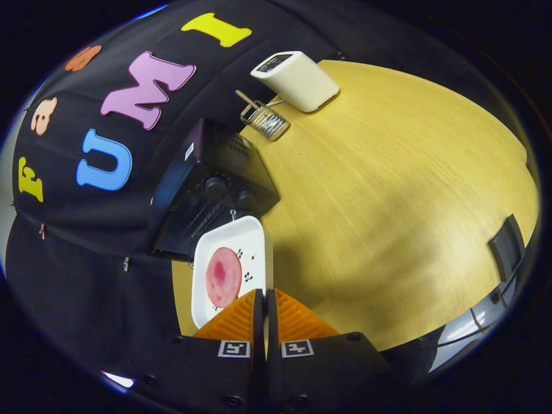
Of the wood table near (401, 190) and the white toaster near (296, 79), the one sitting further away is the white toaster.
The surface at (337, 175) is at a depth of 31.2 centimeters.
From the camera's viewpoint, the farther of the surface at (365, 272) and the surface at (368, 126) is the surface at (368, 126).
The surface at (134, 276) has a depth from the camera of 71.9 centimeters.
